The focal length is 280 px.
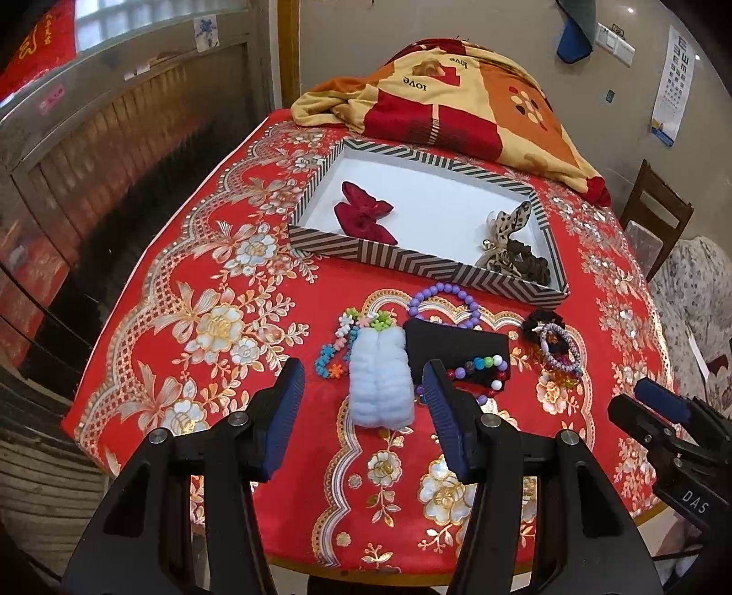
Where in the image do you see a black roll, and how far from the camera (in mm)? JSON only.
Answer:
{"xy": [456, 349], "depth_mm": 226}

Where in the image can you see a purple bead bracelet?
[442,298]

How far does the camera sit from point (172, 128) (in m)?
0.369

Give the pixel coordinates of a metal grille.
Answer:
[115, 151]

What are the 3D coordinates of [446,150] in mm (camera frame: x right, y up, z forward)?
(164, 290, 477)

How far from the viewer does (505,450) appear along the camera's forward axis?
0.062 meters

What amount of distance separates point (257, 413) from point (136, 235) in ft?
1.578

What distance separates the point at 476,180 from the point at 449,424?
0.428 meters

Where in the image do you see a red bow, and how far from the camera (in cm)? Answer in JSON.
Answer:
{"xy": [363, 219], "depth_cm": 30.6}

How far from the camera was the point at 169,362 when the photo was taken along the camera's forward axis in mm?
226

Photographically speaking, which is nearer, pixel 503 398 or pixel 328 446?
pixel 328 446

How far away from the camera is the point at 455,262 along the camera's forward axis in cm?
26.7

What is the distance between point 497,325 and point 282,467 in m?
0.248

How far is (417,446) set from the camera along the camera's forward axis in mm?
208

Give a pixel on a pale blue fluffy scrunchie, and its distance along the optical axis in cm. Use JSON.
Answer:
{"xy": [379, 379], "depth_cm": 20.0}

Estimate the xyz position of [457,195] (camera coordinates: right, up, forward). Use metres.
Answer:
(0.145, 0.159, 0.393)

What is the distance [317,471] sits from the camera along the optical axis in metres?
0.192

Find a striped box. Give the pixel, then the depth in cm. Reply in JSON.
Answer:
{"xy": [412, 261], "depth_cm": 28.0}

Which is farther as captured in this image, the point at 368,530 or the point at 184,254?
the point at 184,254

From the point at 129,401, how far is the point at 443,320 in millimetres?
334

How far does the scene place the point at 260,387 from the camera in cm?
22.5

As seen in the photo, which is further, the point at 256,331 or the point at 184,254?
the point at 184,254

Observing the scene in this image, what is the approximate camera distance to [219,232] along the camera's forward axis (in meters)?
0.320
